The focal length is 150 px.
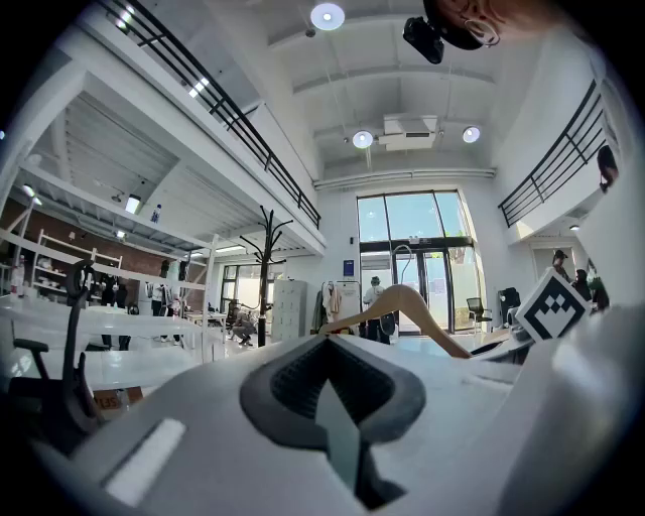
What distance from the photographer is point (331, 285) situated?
146.83 inches

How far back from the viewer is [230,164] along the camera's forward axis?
138.2cm

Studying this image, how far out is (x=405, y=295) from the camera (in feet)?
0.777

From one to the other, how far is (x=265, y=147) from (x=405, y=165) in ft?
12.533

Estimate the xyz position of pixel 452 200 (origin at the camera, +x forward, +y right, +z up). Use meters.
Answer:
(3.696, 3.910, 1.763)

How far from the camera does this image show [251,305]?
14.797 ft

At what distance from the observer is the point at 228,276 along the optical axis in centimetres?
496.7

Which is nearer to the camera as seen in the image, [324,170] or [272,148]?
[272,148]

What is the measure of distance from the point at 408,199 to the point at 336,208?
223.7 centimetres

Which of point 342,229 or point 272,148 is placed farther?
point 342,229

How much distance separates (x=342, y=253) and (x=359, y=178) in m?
2.259

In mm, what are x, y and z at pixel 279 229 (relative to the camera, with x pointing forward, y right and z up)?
(2660, -813, 509)

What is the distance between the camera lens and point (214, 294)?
470.6cm

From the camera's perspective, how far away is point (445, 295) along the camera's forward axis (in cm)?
327.9

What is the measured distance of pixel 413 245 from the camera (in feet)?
12.316

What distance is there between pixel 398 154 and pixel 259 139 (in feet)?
13.188

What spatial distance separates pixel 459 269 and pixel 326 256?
145.64 inches

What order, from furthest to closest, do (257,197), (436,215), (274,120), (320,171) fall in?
(320,171) → (436,215) → (274,120) → (257,197)

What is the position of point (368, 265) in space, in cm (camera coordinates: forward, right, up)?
(401.7, 118.5, -22.4)

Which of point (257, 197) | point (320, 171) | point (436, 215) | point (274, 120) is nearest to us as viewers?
point (257, 197)

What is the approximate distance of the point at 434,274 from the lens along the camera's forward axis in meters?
3.485

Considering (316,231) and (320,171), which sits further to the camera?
(320,171)

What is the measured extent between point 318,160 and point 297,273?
358.5 cm
